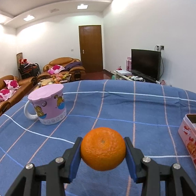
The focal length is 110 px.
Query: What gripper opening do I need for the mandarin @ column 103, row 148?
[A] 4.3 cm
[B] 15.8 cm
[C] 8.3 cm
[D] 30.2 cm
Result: A
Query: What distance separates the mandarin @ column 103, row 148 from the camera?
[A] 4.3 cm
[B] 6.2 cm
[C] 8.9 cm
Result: C
